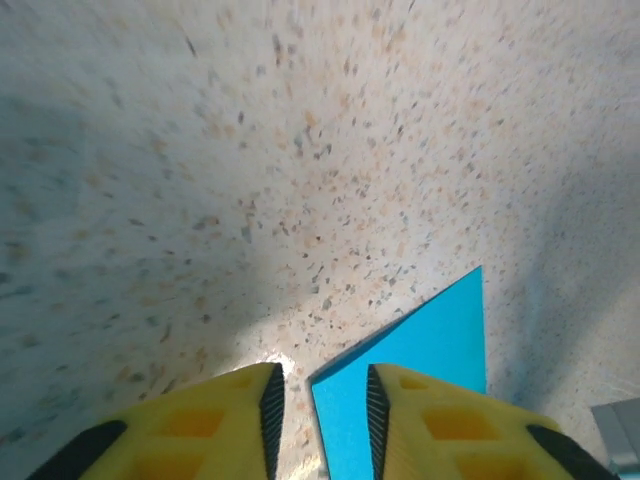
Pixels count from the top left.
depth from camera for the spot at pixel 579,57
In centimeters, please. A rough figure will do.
20 cm

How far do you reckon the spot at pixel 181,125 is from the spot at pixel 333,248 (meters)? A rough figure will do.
0.05 m

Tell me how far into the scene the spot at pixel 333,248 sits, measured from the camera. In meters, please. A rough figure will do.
0.12 m

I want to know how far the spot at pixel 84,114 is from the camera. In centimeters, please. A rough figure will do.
7 cm

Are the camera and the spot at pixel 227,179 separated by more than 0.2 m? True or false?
false

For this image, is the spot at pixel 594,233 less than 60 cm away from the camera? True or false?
true

